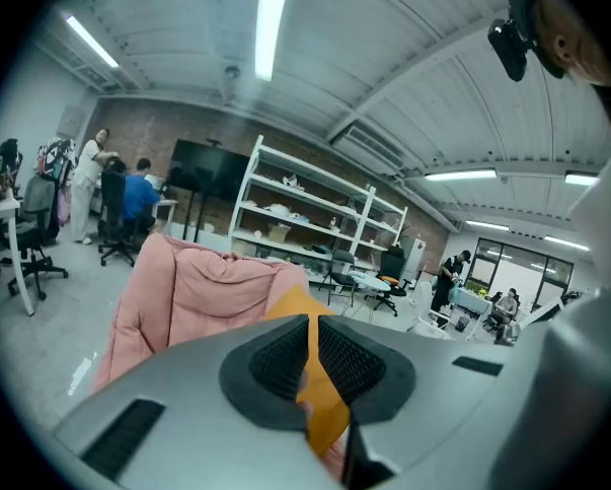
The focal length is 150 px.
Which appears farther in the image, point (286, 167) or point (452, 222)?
point (452, 222)

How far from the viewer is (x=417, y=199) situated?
3.225 m

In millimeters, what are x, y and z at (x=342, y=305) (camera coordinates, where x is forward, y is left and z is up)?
(2205, -565, -935)

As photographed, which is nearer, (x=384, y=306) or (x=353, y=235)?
(x=384, y=306)

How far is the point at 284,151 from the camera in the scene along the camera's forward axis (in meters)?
2.487

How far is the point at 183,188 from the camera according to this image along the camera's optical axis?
6.114 ft

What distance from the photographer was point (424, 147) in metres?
1.856

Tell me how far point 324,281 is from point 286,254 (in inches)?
34.65

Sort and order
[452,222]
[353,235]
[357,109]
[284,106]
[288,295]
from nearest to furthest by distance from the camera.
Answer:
[288,295] → [357,109] → [284,106] → [353,235] → [452,222]

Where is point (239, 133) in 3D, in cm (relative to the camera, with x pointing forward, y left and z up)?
(219.4, 117.6, 193.3)

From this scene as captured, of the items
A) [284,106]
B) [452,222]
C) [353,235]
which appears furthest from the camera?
[452,222]

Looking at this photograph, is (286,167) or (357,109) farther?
(286,167)

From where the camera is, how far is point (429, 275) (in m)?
4.249

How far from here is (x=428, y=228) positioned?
4059mm

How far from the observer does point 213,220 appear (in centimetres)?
243.8

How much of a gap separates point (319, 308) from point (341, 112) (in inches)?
108.79

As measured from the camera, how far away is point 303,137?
2440 millimetres

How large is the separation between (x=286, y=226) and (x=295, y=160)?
3.167 ft

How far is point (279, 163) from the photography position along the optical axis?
238.0 centimetres

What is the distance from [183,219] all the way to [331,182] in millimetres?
2647

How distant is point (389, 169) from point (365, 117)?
1.271 m

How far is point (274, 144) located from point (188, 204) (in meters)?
1.809

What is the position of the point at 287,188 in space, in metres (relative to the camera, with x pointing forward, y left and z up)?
(2.061, 0.262, 0.799)
